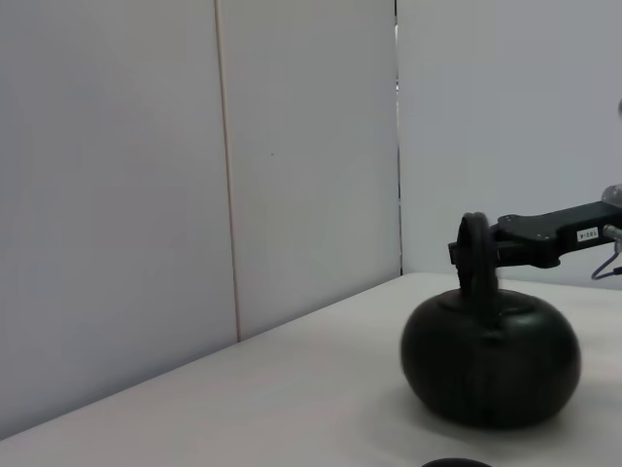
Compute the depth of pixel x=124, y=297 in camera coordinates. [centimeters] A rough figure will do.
55 centimeters from the camera.

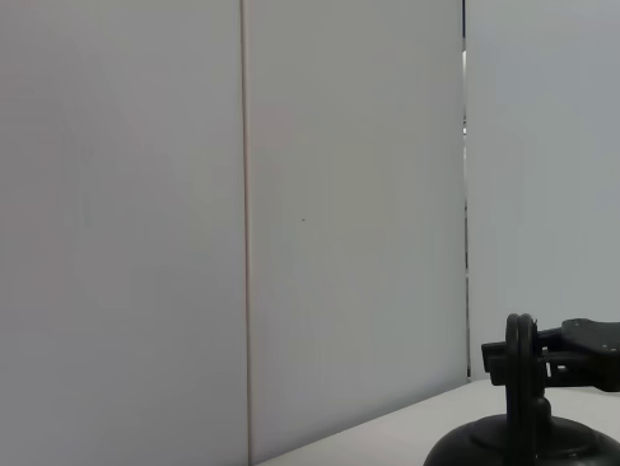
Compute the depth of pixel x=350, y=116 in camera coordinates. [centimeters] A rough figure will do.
79 centimeters from the camera.

